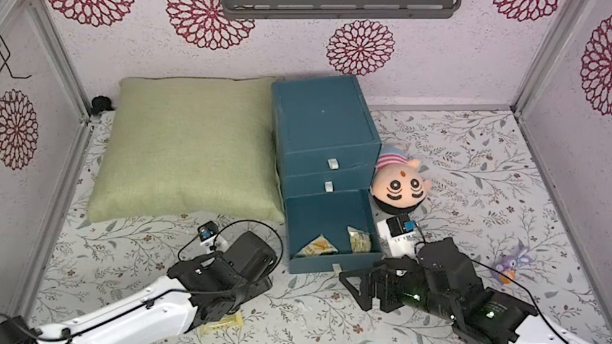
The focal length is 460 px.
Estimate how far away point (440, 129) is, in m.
1.20
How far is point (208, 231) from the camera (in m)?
0.78
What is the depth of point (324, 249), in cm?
95.0
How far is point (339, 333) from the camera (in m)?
0.87
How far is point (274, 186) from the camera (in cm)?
100.9
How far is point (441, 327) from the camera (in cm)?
87.5
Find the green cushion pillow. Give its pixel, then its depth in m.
(215, 154), 0.975 m
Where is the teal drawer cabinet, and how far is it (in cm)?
(327, 134), 89.2 cm
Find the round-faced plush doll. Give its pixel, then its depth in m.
(399, 187), 0.974 m
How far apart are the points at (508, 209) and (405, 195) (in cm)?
26.3
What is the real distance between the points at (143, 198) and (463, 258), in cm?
62.6
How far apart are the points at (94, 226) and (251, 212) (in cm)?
35.4
